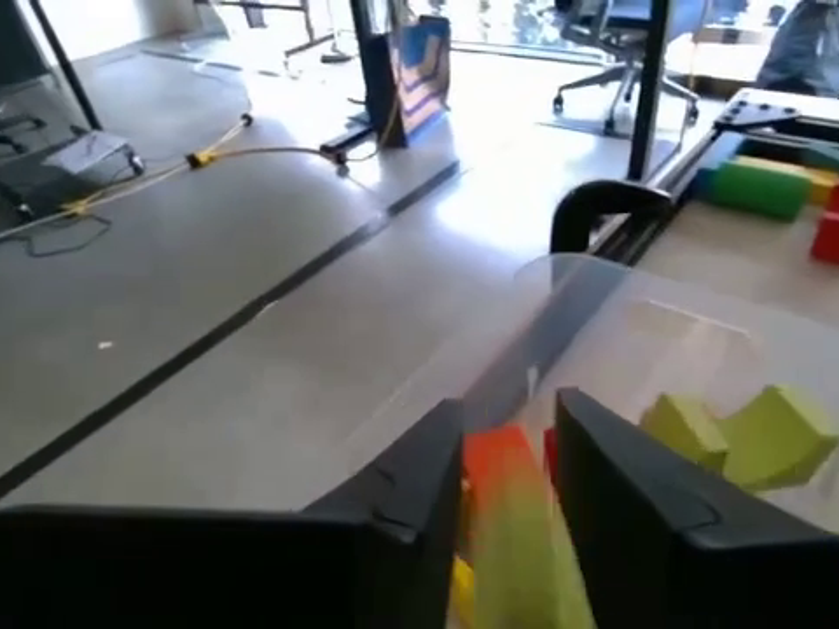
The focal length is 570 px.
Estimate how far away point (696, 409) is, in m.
0.206
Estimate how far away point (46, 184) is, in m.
2.486
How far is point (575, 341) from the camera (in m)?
0.318
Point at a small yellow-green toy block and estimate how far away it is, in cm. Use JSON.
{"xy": [783, 437], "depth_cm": 20.6}
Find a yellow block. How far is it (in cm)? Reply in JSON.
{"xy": [822, 177], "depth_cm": 41.9}
